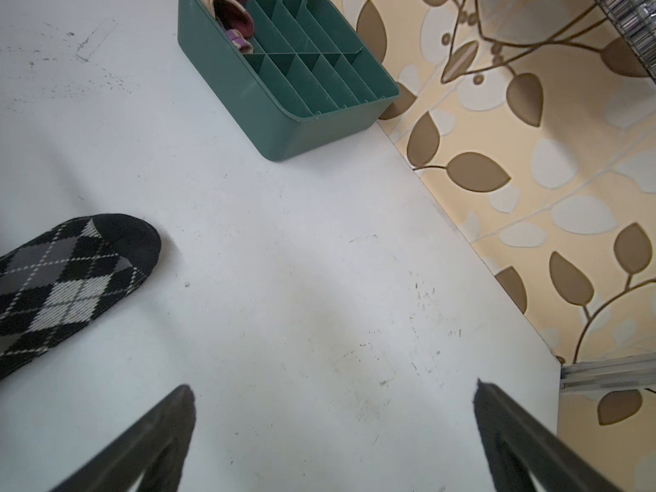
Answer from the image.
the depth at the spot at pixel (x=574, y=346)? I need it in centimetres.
roughly 55.5 centimeters

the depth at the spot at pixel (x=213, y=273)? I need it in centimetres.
roughly 28.3 centimeters

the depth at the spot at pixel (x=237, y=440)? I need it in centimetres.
roughly 23.6 centimeters

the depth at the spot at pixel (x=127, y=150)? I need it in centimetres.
roughly 29.2 centimeters

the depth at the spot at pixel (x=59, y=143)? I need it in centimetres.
roughly 26.3 centimeters

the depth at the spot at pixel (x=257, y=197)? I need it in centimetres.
roughly 35.0 centimeters

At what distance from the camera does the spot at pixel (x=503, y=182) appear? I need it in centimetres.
roughly 52.1 centimeters

